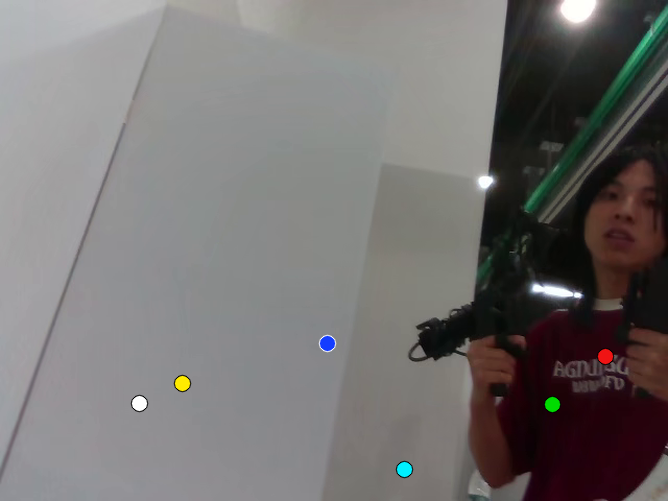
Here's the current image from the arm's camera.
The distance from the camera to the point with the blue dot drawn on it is 89 cm.
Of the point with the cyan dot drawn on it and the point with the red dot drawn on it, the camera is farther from the point with the cyan dot drawn on it.
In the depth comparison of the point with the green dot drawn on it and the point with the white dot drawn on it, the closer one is the point with the white dot drawn on it.
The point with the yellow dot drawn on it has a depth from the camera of 84 cm.
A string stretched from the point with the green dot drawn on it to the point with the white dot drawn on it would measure 67 cm.
